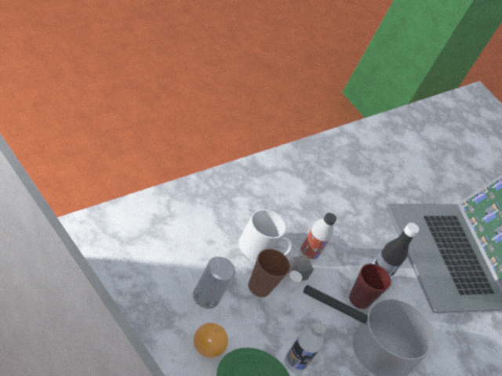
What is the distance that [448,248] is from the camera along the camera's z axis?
2788 millimetres

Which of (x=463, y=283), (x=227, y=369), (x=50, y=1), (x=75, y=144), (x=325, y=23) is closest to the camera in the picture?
(x=227, y=369)

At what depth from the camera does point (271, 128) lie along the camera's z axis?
4013 mm

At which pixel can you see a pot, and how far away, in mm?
(390, 331), 2531 mm

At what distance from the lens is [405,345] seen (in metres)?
2.52

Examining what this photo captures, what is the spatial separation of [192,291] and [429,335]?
574mm

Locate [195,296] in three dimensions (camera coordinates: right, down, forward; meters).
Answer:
(-0.127, 0.250, 2.380)

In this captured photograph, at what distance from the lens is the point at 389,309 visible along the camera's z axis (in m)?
2.51

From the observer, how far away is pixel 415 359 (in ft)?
7.81

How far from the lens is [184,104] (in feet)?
12.90

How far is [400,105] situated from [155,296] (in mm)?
1980

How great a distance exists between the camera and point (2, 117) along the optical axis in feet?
11.71

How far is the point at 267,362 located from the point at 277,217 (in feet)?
1.26

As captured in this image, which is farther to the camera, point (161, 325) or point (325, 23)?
point (325, 23)

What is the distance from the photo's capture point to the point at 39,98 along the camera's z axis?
12.107ft

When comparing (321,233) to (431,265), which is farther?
(431,265)

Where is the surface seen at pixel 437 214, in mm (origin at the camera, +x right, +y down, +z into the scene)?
(516, 73, 2865)

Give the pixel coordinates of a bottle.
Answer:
(318, 237)

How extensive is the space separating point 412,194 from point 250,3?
1860 mm
